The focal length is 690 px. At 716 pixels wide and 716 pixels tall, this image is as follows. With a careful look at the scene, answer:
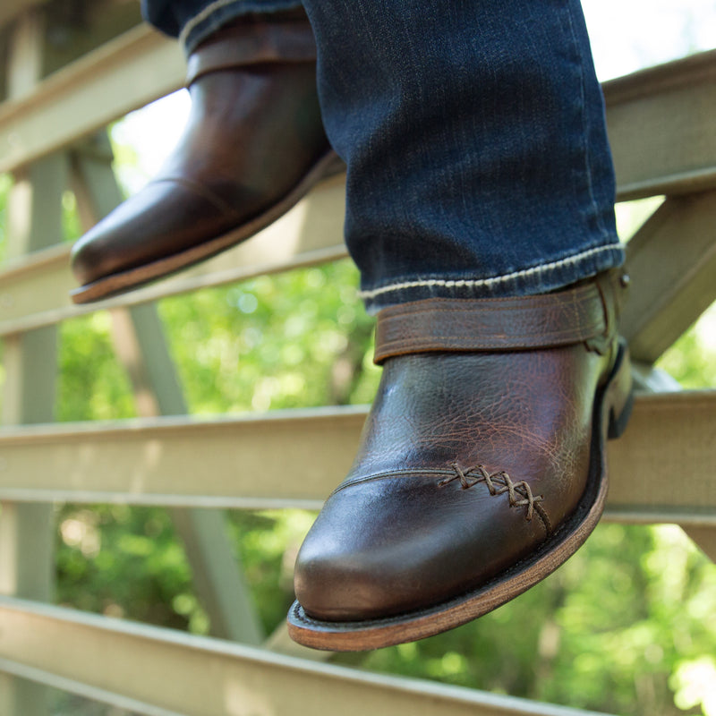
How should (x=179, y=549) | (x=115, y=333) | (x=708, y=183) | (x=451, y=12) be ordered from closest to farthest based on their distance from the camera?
(x=451, y=12)
(x=708, y=183)
(x=115, y=333)
(x=179, y=549)

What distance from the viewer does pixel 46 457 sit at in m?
1.28

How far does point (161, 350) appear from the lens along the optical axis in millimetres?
1768

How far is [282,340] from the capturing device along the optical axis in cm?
645

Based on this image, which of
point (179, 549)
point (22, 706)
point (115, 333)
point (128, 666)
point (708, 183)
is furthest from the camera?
point (179, 549)

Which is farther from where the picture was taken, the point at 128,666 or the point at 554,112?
the point at 128,666

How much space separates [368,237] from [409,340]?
7 cm

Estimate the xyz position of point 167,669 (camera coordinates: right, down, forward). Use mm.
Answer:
(-278, 455, 1013)

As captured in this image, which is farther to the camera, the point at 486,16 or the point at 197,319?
the point at 197,319

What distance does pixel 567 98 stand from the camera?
43 centimetres

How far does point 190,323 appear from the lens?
711 centimetres

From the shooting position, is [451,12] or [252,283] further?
[252,283]

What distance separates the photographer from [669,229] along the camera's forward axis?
0.67m

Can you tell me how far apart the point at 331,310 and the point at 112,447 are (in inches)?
196

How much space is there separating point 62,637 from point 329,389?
5.93 m

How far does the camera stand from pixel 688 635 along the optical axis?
524 cm

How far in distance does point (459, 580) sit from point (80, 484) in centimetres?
102

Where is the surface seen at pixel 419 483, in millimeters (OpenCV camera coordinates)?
(35, 71, 393)

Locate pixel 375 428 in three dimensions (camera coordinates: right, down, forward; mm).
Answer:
(11, 45, 443)

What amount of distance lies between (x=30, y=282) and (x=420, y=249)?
3.77ft

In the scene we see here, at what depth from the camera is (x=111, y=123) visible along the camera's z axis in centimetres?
126

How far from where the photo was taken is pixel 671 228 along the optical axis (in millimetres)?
666

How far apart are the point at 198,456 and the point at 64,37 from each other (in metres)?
1.25
